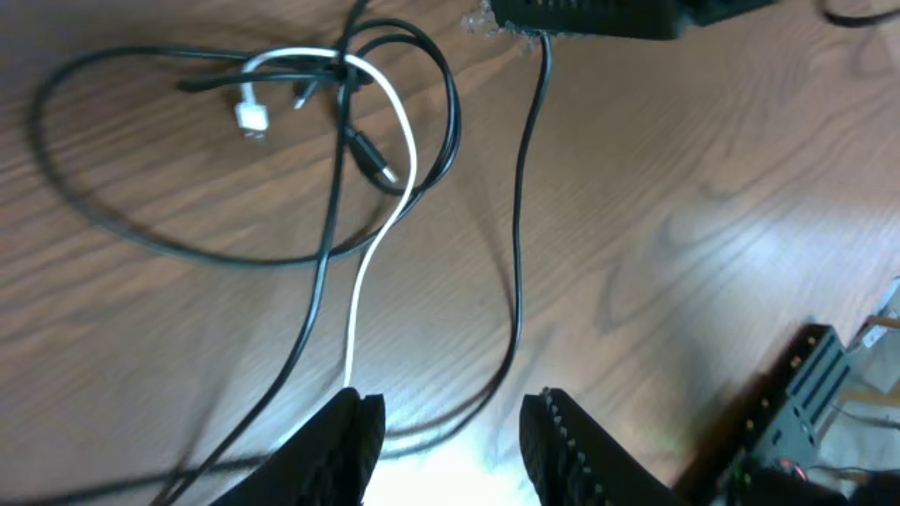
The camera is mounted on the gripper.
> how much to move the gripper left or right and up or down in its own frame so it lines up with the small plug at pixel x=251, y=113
11.6 cm left, then 3.0 cm up.
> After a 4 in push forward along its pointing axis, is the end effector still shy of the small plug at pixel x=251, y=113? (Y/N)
Y.
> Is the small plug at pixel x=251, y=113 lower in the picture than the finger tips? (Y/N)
N.
